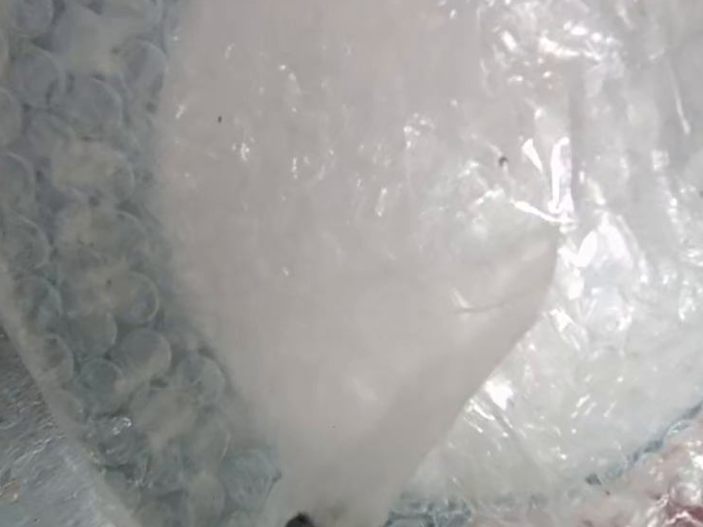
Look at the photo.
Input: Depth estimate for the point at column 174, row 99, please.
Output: About 14.1 cm.
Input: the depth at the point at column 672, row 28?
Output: About 13.7 cm.
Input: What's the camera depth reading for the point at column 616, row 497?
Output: About 15.7 cm.
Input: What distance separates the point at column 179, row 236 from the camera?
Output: About 14.8 cm.
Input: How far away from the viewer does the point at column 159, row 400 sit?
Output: About 15.3 cm.
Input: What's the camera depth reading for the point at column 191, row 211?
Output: About 14.7 cm.
